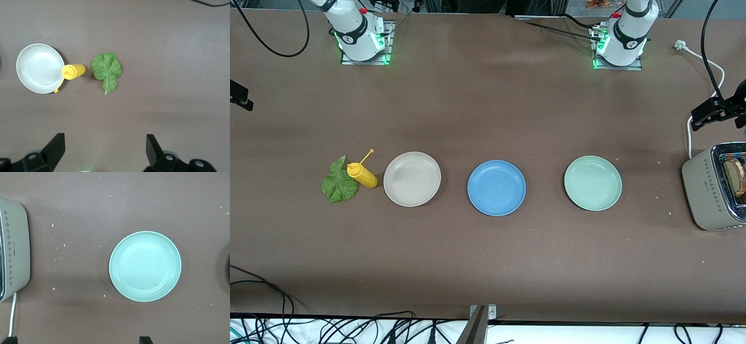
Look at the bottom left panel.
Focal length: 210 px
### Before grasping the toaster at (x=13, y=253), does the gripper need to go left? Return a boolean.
True

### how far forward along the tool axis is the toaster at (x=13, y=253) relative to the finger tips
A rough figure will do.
Looks like 31 cm.

